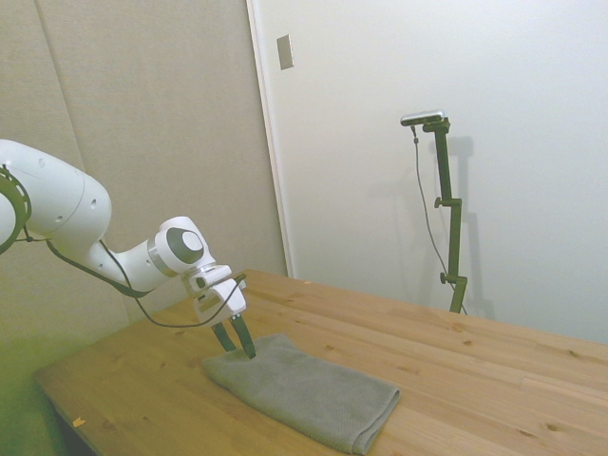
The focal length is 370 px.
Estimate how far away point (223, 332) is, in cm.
87.4
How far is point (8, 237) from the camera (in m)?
0.402
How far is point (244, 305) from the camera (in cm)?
78.0
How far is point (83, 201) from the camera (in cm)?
53.4
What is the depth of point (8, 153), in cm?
46.1
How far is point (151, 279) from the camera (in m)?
0.745
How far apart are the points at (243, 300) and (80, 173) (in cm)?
38.4
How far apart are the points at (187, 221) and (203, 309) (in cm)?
20.8
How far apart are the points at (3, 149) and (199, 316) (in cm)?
55.3
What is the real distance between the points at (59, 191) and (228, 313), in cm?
39.8
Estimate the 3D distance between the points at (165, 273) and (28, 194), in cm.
31.1
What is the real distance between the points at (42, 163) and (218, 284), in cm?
38.8
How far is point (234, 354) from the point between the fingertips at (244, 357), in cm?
4.2
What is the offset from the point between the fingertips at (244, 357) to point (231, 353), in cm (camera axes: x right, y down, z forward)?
-3.5, 0.1, 2.7
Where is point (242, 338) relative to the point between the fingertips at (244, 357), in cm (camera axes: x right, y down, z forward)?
0.3, -5.5, -4.3
